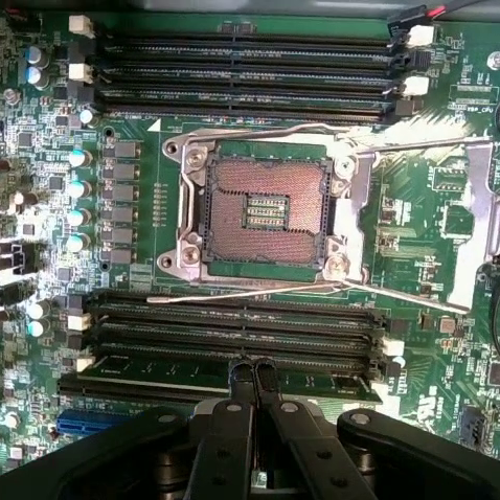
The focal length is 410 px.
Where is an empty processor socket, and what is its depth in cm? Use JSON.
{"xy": [260, 209], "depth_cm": 19.8}
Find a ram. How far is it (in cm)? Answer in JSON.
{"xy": [157, 368], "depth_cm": 19.5}
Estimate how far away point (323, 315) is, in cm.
19.9
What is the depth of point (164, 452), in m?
0.096
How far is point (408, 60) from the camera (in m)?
0.174
